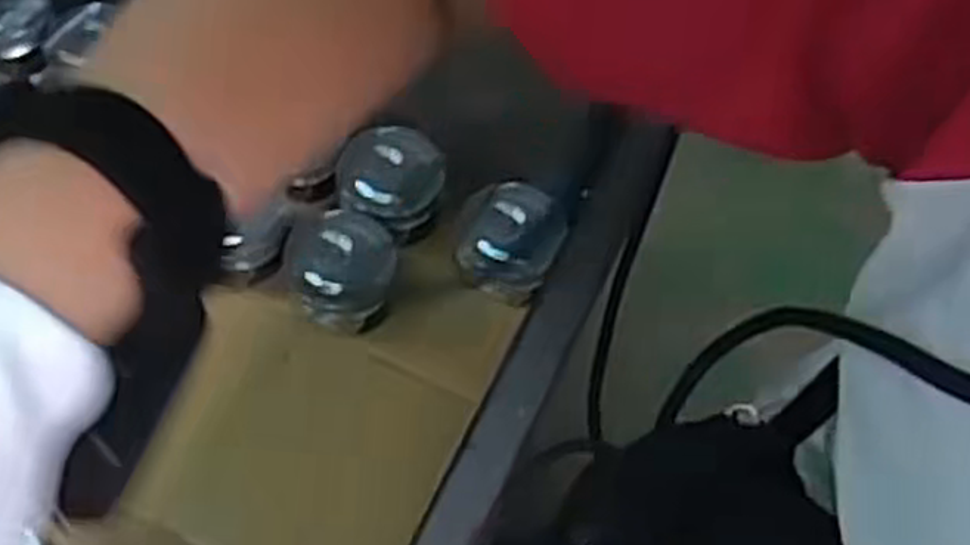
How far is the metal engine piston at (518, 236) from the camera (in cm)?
84.9
